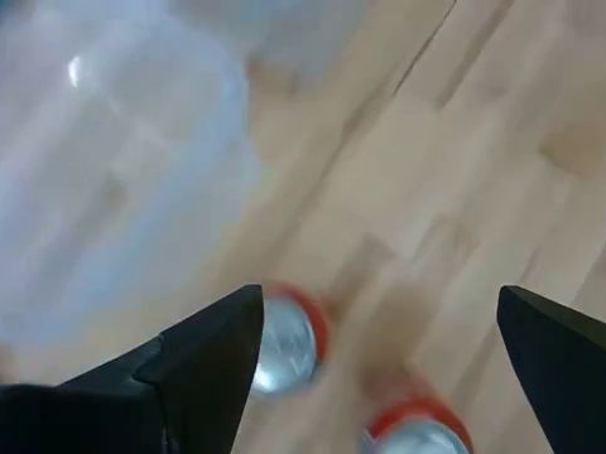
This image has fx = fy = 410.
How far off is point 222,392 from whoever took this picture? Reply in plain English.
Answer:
The range from the camera to point 222,392 is 0.081 metres.
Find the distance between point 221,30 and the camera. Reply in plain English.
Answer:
The distance from the camera to point 221,30 is 0.391 metres.
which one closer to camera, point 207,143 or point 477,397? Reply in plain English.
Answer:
Between point 207,143 and point 477,397, the one closer to the camera is point 477,397.
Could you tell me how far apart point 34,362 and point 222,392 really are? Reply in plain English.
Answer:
The vector from point 34,362 to point 222,392 has a length of 0.371 metres.
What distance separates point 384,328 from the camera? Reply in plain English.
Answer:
Seen from the camera, point 384,328 lies at a depth of 0.338 metres.
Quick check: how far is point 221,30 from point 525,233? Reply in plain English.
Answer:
The 3D distance between point 221,30 and point 525,233 comes to 0.332 metres.
